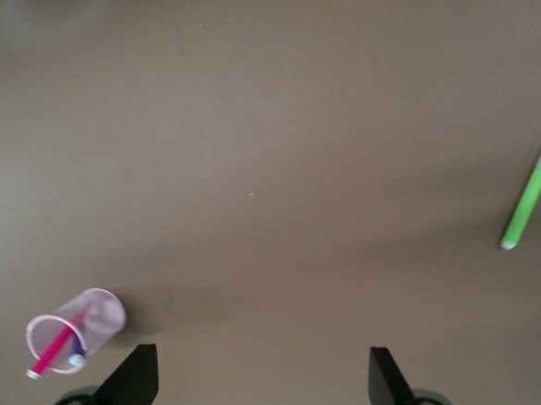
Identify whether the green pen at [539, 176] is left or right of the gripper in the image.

right

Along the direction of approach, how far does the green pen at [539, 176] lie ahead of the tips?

259 mm

